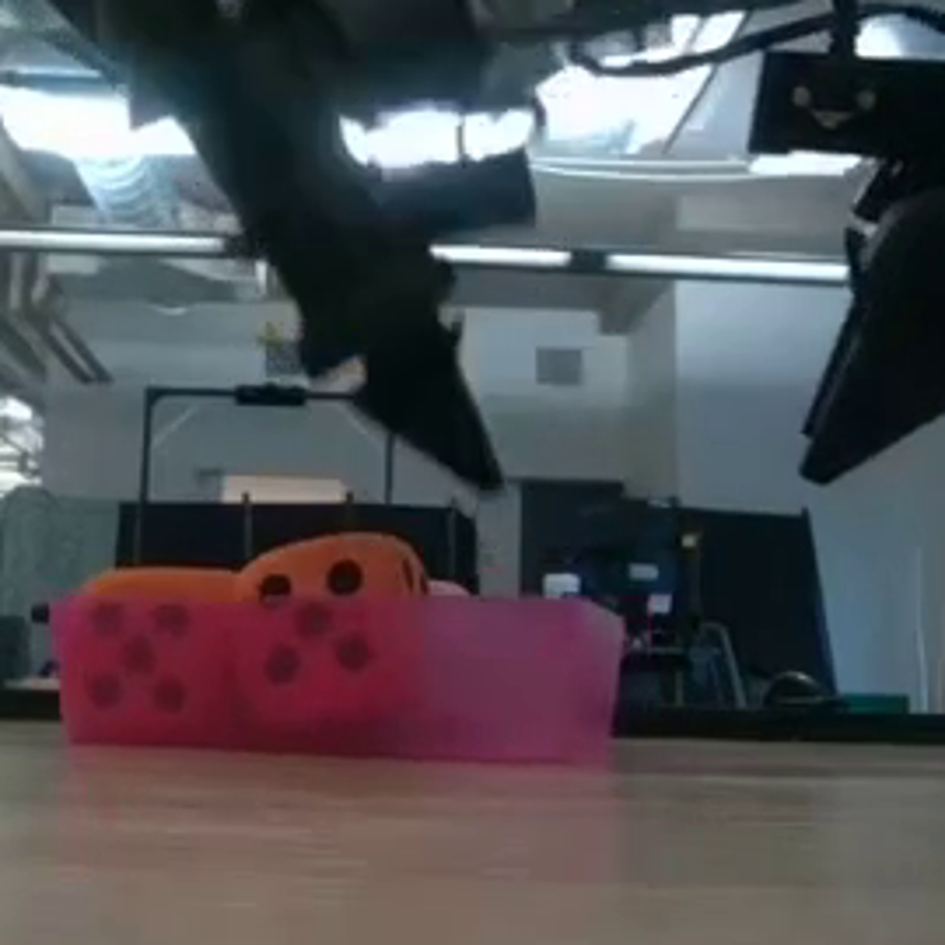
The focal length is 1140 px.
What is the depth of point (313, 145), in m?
0.455
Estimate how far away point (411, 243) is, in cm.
45.8
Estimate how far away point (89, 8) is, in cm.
46.4
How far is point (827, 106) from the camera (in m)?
0.337
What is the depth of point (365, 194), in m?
0.463
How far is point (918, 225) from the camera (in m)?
0.296
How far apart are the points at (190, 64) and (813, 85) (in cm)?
23.5
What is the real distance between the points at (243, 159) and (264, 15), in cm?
7.1
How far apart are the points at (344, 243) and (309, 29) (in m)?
0.091
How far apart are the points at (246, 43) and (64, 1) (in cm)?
8.7
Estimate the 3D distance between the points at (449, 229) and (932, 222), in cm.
20.6
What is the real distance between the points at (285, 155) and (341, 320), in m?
0.092
